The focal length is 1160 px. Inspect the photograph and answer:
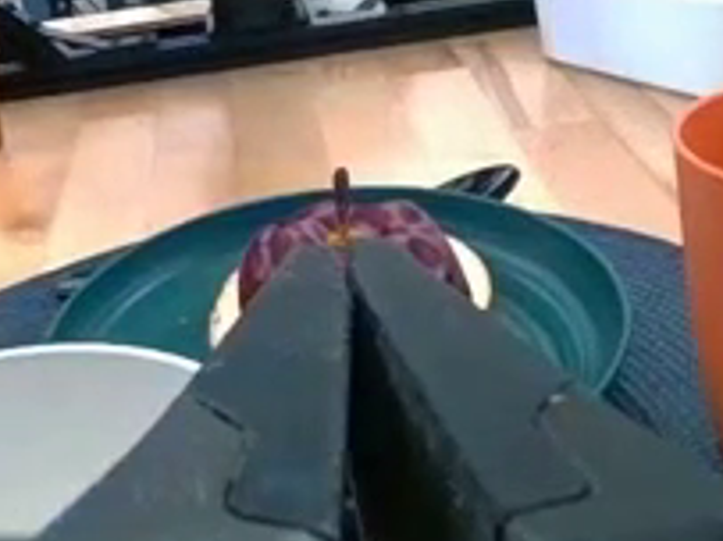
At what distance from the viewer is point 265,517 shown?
2.45 inches

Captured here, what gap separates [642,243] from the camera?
48.1cm

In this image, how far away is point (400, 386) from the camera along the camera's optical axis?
0.272 ft

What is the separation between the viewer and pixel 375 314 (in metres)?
0.091

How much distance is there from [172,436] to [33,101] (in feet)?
2.278

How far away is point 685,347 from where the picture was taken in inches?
16.04

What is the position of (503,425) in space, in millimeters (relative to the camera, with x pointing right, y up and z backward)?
(8, -9, -74)

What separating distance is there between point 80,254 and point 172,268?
0.082 m

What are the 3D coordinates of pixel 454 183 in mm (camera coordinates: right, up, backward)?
(41, 42, -555)

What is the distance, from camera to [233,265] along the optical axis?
466 mm

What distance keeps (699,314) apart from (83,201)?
336 millimetres

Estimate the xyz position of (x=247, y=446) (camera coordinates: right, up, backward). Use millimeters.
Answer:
(-7, -10, -70)

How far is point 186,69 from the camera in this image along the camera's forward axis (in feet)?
2.435

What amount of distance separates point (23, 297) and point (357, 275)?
0.409 meters

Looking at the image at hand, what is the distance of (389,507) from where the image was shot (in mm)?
89

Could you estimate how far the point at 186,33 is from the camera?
2.551 ft
